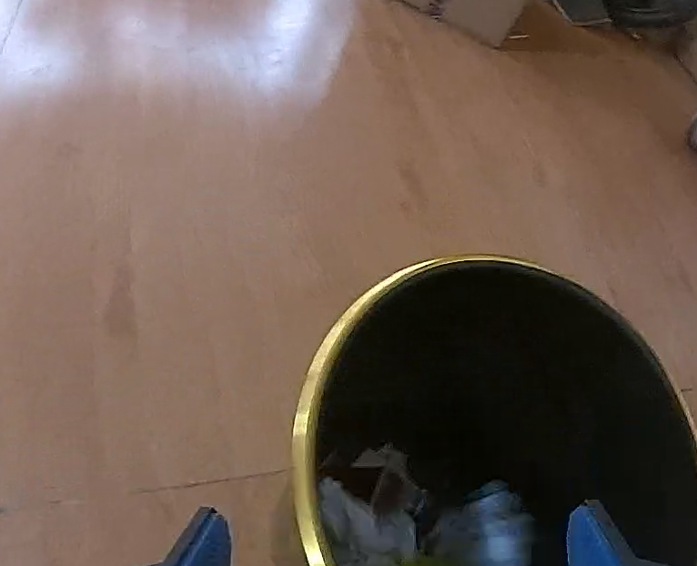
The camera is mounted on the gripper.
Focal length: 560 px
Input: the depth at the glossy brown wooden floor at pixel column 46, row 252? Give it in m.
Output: approx. 0.497 meters
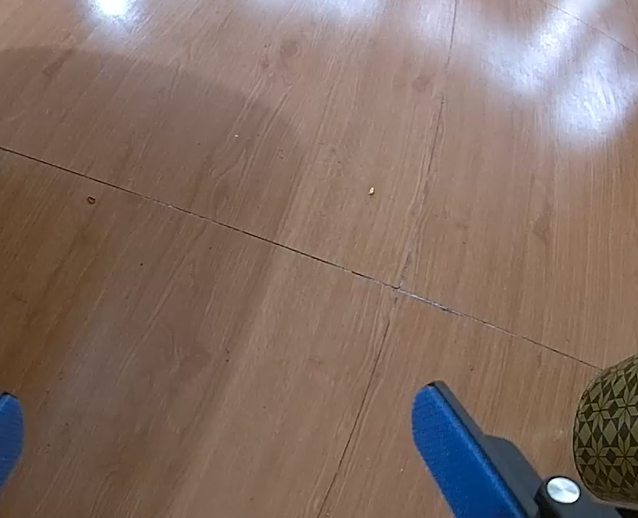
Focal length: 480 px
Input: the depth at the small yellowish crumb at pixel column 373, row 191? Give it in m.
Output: approx. 0.628 meters
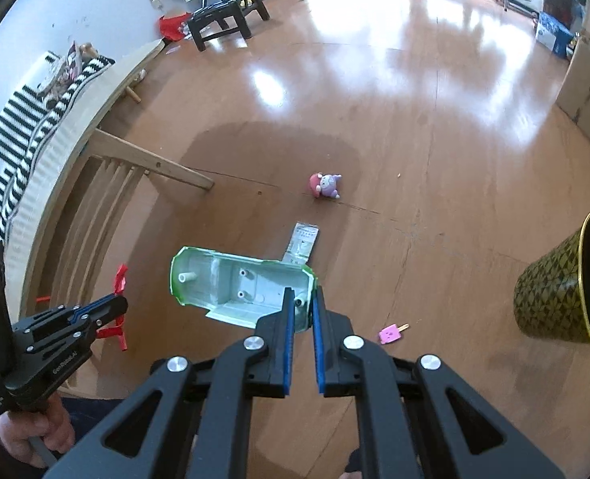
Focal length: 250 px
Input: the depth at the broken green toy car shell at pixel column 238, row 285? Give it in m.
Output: approx. 0.145 meters
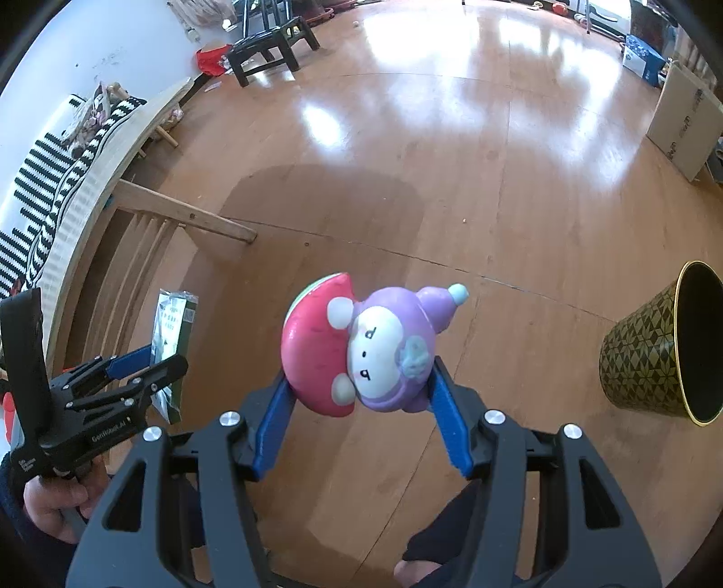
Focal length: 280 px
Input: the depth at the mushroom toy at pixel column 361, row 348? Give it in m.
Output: approx. 0.100 meters
